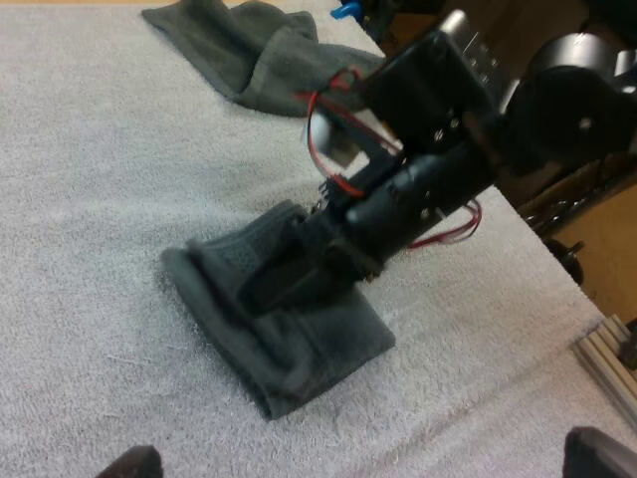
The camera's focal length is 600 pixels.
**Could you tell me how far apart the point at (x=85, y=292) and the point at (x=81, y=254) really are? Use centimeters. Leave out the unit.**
3.1

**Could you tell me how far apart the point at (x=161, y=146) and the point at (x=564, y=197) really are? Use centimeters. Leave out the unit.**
90.3

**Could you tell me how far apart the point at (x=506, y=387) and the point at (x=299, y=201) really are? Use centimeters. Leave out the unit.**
24.1

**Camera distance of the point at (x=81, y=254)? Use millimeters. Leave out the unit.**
426

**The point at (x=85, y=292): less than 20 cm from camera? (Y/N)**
N

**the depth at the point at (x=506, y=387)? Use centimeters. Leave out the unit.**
51.7

